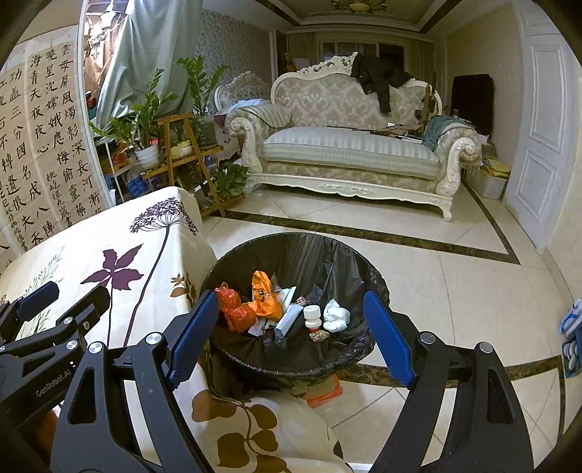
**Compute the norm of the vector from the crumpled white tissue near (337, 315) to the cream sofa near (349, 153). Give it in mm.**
I'd say 1260 millimeters.

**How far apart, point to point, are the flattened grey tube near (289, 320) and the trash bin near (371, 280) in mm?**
The distance is about 139 millimeters.

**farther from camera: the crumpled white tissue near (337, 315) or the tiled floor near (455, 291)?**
It's the tiled floor.

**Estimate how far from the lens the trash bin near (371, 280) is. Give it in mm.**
The camera is 315 millimeters from the trash bin near (371, 280).

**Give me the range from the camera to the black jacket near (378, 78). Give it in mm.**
Its depth is about 1490 millimeters.

